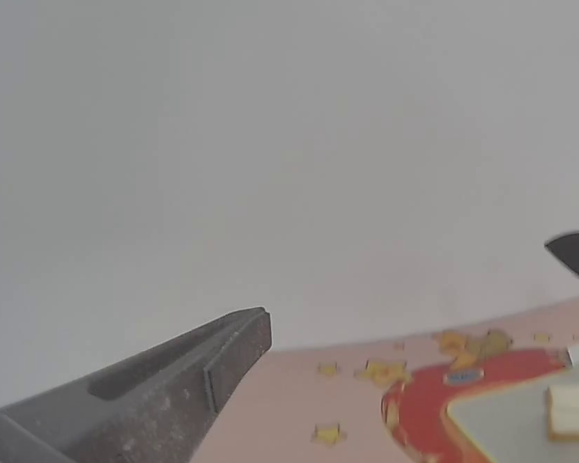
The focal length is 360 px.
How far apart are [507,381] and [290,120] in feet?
1.71

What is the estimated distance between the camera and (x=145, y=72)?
1.822 feet

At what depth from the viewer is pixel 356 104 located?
1.991ft

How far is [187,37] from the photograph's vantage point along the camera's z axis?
0.56 m

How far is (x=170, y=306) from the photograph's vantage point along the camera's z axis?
0.60 m

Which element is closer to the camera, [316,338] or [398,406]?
[398,406]

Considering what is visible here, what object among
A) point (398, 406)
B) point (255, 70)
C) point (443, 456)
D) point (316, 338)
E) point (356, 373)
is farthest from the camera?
point (316, 338)

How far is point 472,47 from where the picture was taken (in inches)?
24.70

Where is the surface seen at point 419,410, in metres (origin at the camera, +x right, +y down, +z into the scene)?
(0.142, 0.227, 0.423)

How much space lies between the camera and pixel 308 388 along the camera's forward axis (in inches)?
19.83

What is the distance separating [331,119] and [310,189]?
4.92 inches

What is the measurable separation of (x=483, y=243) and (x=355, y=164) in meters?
0.32

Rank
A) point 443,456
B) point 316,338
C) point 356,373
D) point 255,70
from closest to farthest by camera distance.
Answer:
1. point 443,456
2. point 356,373
3. point 255,70
4. point 316,338

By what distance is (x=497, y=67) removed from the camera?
2.103ft

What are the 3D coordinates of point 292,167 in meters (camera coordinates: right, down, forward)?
(0.003, -0.103, 0.605)

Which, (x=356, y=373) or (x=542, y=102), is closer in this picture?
(x=356, y=373)

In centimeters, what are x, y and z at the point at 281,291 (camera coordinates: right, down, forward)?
(-1.4, 9.7, 62.1)

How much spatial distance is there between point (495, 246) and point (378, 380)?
0.38 m

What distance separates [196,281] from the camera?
601 mm

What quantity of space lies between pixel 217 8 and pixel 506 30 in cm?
62.7

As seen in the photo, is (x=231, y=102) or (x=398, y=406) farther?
(x=231, y=102)

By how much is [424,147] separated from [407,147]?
3.7 centimetres

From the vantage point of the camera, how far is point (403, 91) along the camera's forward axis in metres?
0.62
